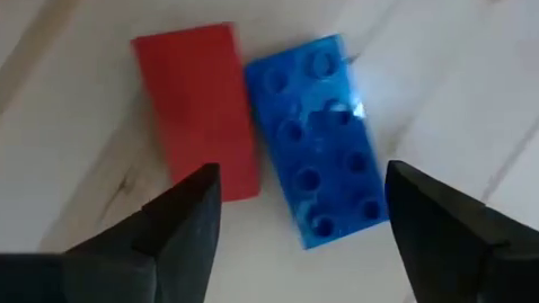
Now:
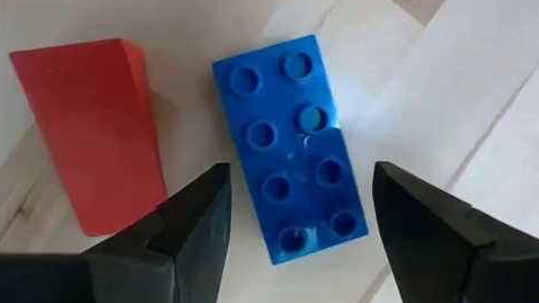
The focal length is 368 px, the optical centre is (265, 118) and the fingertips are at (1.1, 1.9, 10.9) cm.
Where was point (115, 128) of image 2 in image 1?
[220, 107]
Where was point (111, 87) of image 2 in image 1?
[218, 68]
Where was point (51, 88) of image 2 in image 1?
[167, 70]
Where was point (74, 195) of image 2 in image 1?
[176, 174]
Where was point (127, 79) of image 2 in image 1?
[233, 61]
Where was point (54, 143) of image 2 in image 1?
[164, 125]
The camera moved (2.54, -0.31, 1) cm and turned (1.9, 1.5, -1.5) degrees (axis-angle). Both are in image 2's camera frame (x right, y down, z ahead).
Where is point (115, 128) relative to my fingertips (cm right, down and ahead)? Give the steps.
Same point in image 1: (220, 107)
Lens distortion: small
Corrected for the turn = (220, 107) rotated by (-1.9, -1.5, 1.5) degrees = (210, 118)
Disparity in x = 210 - 115 = 95 px
Pixels from centre = 210 - 265 = -55 px
Depth = (focal length * move right - pixels from centre * move ahead) / disparity = (368 * 2.54 - (-55) * 1) / 95 = (934.72 - (-55)) / 95 = 989.72 / 95 = 10.4 cm
Right of the camera = (x - centre x) * depth / focal length = (115 - 265) * 10.4 / 368 = -4.2 cm
Down from the camera = (y - centre y) * depth / focal length = (128 - 118) * 10.4 / 368 = 0.3 cm
From the fingertips = (right, down, depth) - fingertips = (-4.2, 0.3, 10.4) - (1.1, 1.9, 10.9) = (-5.3, -1.6, -0.5) cm
Would closing now pinch that exact spot? no
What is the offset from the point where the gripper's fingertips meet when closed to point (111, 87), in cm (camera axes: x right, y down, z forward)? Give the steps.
Same point in image 1: (218, 68)
Lens distortion: small
Corrected for the turn = (218, 68) rotated by (-1.9, -1.5, 1.5) degrees = (210, 79)
Disparity in x = 210 - 111 = 99 px
Pixels from centre = 210 - 265 = -55 px
Depth = (focal length * move right - pixels from centre * move ahead) / disparity = (368 * 2.54 - (-55) * 1) / 99 = (934.72 - (-55)) / 99 = 989.72 / 99 = 10.0 cm
Right of the camera = (x - centre x) * depth / focal length = (111 - 265) * 10.0 / 368 = -4.2 cm
Down from the camera = (y - centre y) * depth / focal length = (87 - 118) * 10.0 / 368 = -0.8 cm
From the fingertips = (right, down, depth) - fingertips = (-4.2, -0.8, 10.0) - (1.1, 1.9, 10.9) = (-5.3, -2.7, -0.9) cm
Would closing now pinch that exact spot? no
